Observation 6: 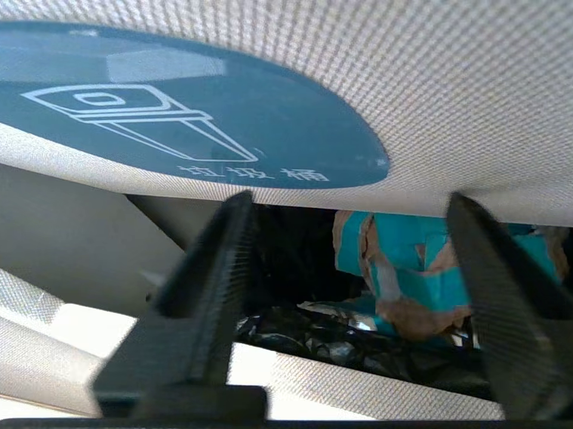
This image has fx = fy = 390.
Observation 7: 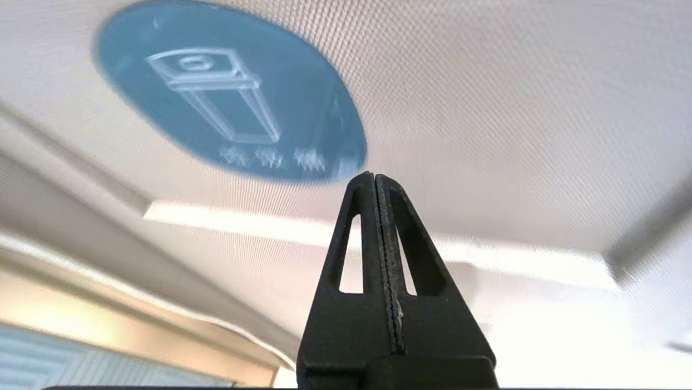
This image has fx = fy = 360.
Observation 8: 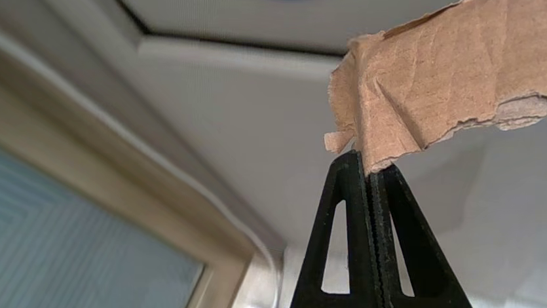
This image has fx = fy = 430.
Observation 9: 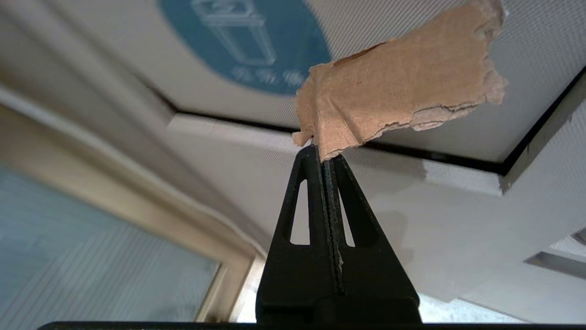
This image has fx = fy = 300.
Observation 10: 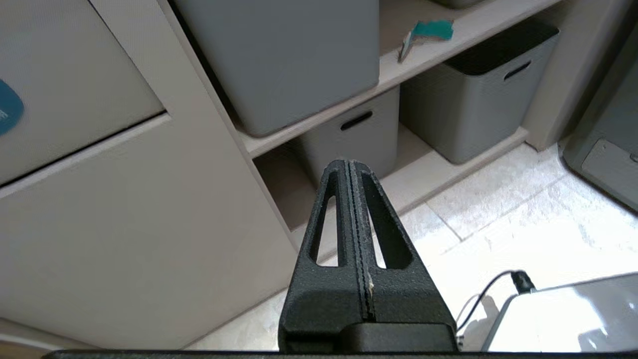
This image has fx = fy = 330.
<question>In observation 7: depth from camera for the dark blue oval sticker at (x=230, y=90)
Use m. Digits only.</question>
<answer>0.131</answer>
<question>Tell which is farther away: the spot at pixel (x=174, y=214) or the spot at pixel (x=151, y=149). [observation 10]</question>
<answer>spot at pixel (x=174, y=214)</answer>
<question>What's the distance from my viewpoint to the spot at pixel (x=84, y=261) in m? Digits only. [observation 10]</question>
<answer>0.473</answer>
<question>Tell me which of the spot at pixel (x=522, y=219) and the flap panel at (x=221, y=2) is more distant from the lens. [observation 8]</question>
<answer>spot at pixel (x=522, y=219)</answer>
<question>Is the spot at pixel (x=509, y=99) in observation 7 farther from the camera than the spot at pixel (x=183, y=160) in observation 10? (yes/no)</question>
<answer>no</answer>
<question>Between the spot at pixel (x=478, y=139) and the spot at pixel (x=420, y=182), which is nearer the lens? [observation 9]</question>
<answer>spot at pixel (x=478, y=139)</answer>
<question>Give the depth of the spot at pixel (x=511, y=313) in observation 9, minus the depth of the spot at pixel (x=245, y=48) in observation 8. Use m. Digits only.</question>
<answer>0.278</answer>
